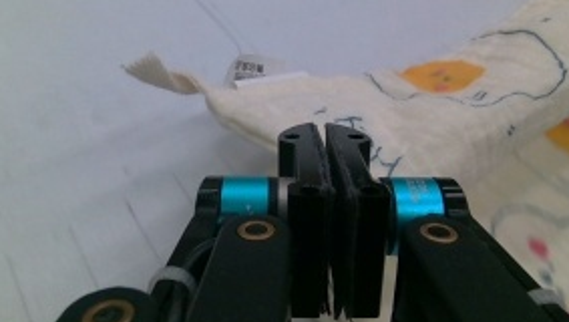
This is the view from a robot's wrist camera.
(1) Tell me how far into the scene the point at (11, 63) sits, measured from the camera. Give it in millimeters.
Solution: approximately 188 millimeters
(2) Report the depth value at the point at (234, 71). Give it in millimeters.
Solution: approximately 193 millimeters
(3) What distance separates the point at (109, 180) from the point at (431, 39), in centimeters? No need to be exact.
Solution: approximately 18 centimeters
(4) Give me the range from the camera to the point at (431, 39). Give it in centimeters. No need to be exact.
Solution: approximately 24 centimeters
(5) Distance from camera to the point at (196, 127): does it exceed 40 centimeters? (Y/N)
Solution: N
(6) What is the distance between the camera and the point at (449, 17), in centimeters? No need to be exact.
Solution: approximately 25 centimeters
